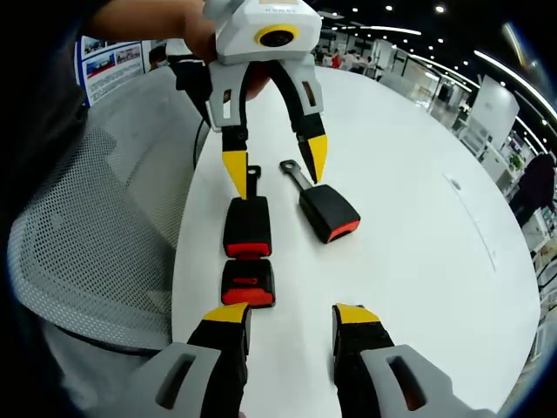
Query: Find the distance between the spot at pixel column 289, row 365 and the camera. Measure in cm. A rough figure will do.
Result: 14 cm
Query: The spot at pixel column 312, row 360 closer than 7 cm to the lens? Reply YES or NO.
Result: NO
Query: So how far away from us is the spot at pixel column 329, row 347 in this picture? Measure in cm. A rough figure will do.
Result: 15 cm
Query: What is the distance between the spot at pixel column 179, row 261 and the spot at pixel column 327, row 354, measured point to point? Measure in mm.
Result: 195 mm
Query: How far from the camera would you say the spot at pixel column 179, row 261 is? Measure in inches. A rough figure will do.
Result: 8 in
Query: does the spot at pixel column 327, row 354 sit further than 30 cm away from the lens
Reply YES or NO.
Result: NO
